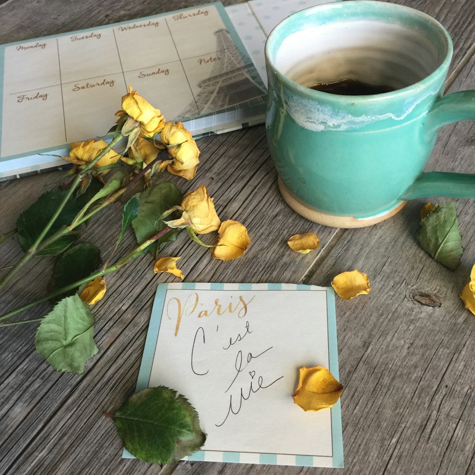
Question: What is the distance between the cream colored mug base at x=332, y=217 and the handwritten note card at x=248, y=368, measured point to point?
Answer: 8.7 centimeters

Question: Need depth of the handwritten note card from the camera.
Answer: 29.1 centimeters

